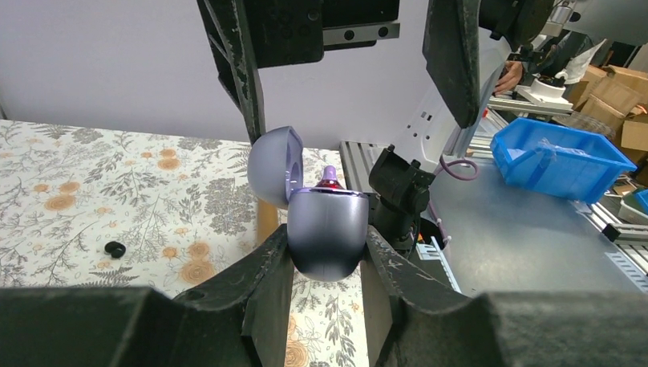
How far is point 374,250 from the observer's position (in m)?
0.11

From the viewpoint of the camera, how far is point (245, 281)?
3.32 inches

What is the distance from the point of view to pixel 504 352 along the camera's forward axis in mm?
34

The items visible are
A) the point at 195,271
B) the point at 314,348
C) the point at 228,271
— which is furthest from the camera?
the point at 195,271

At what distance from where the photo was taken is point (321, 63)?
730mm

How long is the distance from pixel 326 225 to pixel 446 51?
10.4 cm

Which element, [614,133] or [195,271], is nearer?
[195,271]

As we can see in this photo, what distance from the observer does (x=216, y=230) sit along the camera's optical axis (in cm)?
54.0

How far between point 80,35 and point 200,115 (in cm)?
25.4

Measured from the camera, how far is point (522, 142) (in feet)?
2.78

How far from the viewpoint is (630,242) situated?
65.9cm

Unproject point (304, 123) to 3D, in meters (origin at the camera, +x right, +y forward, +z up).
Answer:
(-0.045, 0.807, 0.139)

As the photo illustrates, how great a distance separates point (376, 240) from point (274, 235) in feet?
0.12

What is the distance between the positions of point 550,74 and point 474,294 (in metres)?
1.14

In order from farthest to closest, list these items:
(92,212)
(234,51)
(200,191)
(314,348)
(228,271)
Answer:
(200,191) → (92,212) → (314,348) → (234,51) → (228,271)

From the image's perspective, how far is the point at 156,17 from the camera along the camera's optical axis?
2.152 feet

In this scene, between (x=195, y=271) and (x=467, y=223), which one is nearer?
(x=195, y=271)

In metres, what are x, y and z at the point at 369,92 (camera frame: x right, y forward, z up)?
(0.103, 0.778, 0.204)

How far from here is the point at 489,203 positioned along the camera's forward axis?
710 mm

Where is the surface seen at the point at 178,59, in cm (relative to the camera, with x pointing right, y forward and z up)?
(-29.3, 70.2, 24.9)

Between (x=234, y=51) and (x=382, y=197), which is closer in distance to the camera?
(x=234, y=51)

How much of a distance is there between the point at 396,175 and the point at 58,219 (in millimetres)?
500

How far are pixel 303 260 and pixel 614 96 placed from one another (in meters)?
3.51
